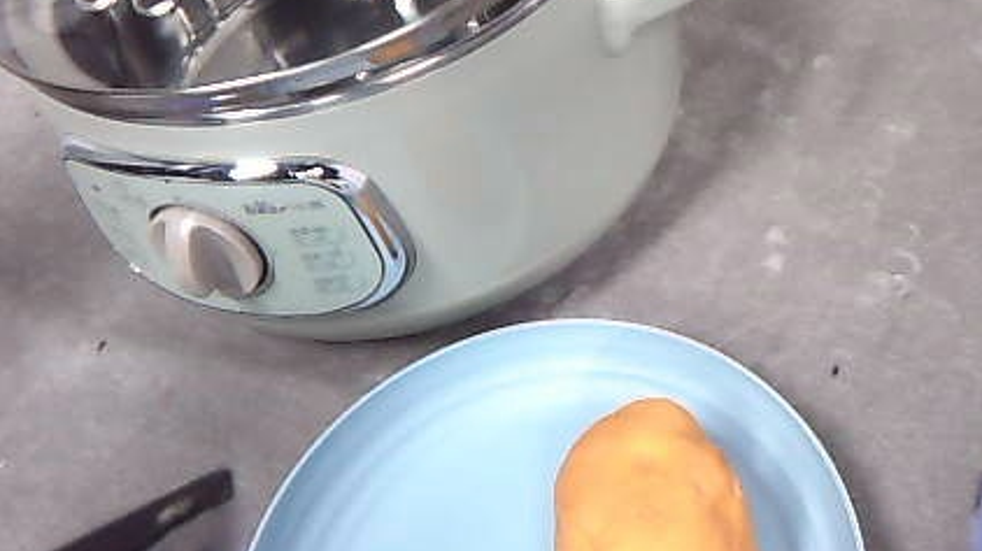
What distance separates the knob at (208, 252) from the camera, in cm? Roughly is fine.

35 cm or so.

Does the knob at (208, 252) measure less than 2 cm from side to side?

no

